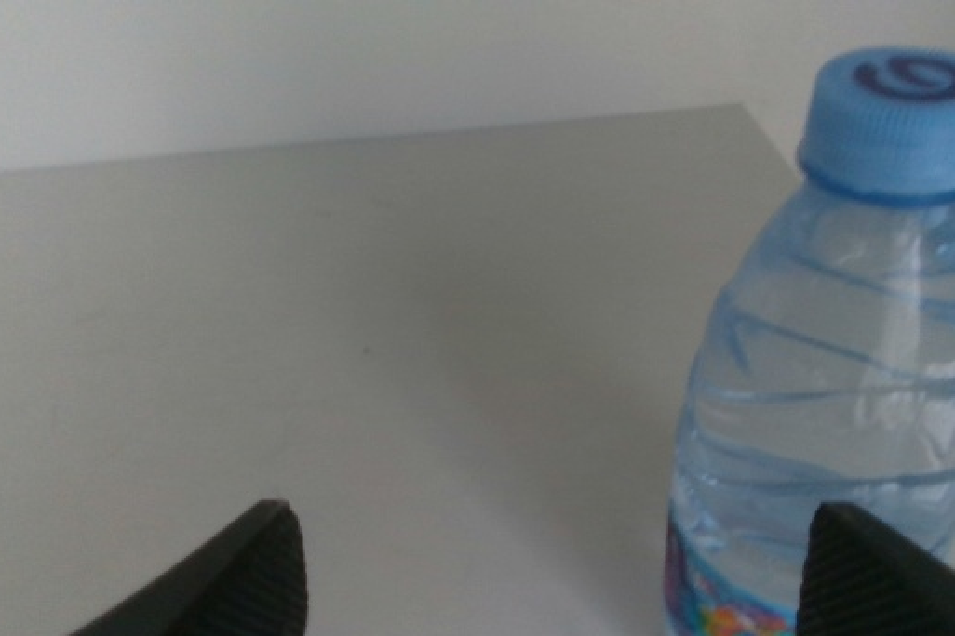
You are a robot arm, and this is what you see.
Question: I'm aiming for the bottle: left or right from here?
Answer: right

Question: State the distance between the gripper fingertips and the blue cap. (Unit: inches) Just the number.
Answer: 3.7

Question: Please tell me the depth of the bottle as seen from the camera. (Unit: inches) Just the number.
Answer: 6.4

